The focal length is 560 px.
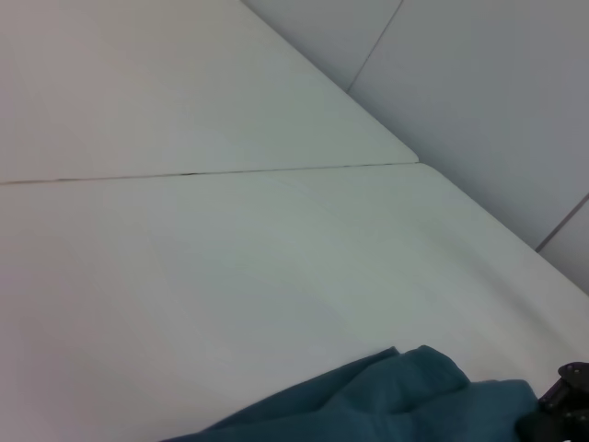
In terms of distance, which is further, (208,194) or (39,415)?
(208,194)

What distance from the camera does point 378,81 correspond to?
35.85 inches

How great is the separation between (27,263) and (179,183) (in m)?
0.161

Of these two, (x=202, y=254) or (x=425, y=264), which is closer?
(x=202, y=254)

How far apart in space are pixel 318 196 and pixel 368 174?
140 millimetres

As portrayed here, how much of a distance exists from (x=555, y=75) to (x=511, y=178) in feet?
0.482

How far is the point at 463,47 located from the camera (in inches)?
32.37

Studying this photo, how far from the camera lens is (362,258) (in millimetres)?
506

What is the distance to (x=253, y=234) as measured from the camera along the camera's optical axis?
44.7 centimetres

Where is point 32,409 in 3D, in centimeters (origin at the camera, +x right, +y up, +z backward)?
(-11.2, -8.1, -24.8)

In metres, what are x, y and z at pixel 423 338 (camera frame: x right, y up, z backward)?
(0.109, -0.091, -0.452)

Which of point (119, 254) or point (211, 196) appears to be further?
point (211, 196)

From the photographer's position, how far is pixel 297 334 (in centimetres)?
37.7

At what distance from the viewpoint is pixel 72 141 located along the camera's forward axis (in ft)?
1.392

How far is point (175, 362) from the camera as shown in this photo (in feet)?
1.007

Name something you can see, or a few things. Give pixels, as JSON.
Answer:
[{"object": "bunched cloth", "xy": [405, 401]}]

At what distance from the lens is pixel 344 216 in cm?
55.6

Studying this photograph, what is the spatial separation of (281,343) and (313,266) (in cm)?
10.4
